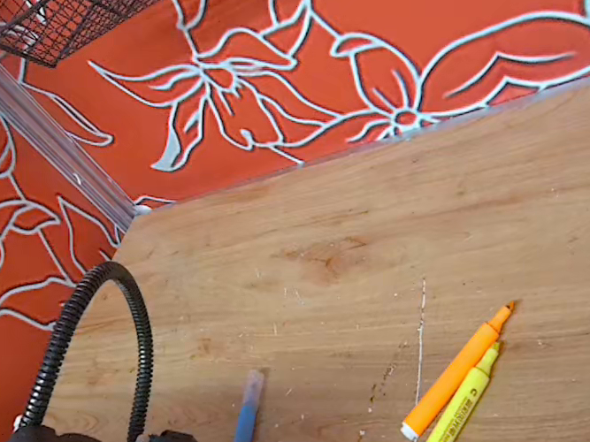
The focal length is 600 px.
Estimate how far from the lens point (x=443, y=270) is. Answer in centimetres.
~51.5 centimetres.
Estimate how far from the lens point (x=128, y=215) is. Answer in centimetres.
~99.1 centimetres.
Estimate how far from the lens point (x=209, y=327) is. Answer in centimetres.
~65.8 centimetres.
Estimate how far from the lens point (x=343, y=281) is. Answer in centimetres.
~57.8 centimetres.
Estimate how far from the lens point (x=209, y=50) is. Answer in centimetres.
~72.7 centimetres.
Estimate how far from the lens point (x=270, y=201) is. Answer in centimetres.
~75.4 centimetres.
